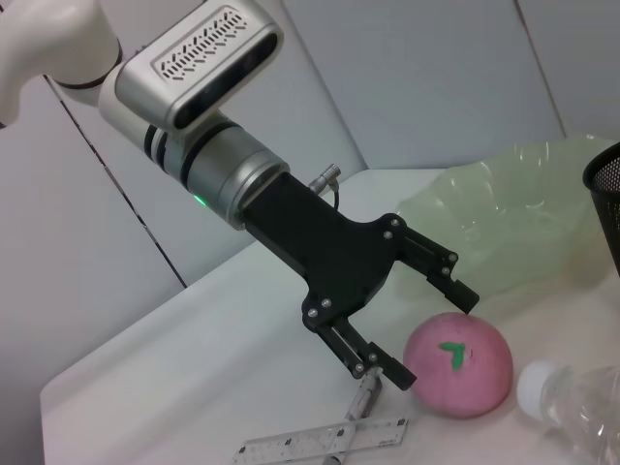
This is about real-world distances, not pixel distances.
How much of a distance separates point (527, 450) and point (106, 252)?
680 mm

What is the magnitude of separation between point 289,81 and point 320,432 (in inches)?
25.13

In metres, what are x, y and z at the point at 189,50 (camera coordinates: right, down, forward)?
(-0.070, -0.101, 0.325)

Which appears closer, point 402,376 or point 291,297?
point 402,376

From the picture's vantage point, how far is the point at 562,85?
0.584 metres

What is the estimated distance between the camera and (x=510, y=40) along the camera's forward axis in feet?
1.972

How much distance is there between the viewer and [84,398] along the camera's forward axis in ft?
2.295

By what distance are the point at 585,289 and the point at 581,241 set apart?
0.121 ft

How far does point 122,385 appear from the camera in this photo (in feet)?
2.230

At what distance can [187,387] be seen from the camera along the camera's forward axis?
1.959 feet

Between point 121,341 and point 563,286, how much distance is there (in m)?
0.593

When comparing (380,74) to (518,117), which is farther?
(380,74)

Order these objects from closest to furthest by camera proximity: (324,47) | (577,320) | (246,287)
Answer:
(577,320) < (246,287) < (324,47)

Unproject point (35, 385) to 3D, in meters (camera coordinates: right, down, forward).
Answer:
(-0.391, 0.210, 0.824)

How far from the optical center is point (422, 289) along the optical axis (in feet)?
1.783

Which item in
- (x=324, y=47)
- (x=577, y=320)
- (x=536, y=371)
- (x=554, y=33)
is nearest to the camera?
(x=536, y=371)

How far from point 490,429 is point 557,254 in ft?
0.489

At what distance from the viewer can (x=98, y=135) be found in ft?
2.736

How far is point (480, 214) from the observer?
587 mm

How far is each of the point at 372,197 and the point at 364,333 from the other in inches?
14.06

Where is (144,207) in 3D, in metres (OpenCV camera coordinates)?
(-0.255, -0.039, 0.875)

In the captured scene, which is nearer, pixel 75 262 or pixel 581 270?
pixel 581 270

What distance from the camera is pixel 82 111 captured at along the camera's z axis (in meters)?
0.821
